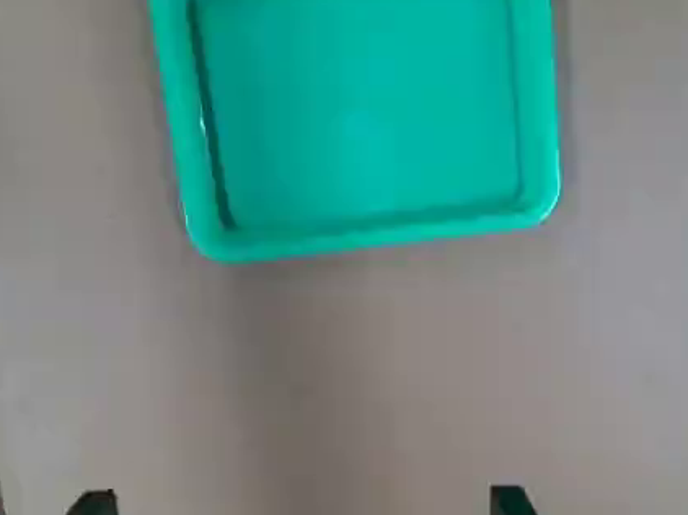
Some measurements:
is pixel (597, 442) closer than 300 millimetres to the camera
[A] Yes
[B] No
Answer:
[B] No
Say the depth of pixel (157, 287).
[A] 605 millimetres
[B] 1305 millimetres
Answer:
[A] 605 millimetres
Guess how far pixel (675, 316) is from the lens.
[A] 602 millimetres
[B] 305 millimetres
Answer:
[A] 602 millimetres
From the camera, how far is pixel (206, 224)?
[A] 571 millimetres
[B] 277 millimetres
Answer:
[A] 571 millimetres
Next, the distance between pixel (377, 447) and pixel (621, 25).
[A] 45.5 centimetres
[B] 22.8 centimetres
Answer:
[A] 45.5 centimetres
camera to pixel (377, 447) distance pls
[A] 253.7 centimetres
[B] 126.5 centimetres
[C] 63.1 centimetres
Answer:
[C] 63.1 centimetres
